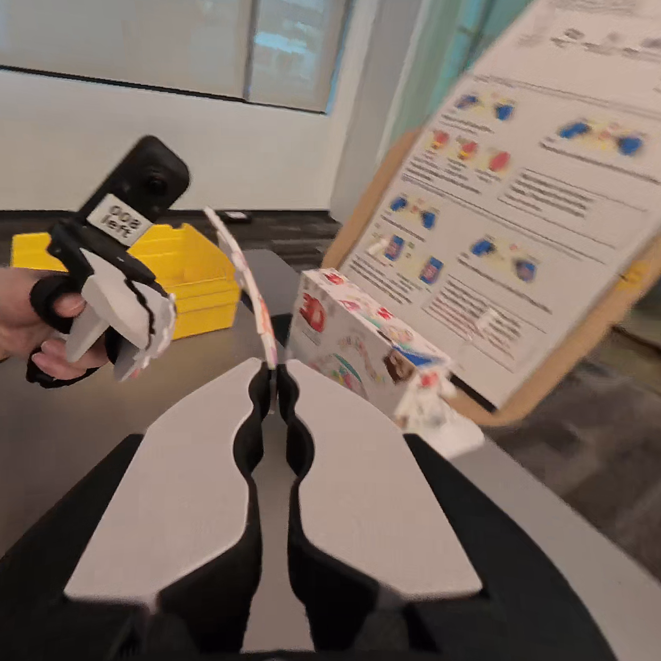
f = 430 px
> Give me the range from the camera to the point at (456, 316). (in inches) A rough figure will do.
Looks like 19 inches.
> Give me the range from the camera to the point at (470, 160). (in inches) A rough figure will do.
Looks like 21 inches.
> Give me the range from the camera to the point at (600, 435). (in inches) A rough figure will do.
Looks like 80 inches.
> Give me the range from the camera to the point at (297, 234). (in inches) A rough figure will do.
Looks like 134 inches.
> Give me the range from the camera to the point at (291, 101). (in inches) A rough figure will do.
Looks like 133 inches.
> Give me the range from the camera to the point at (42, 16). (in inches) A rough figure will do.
Looks like 90 inches.
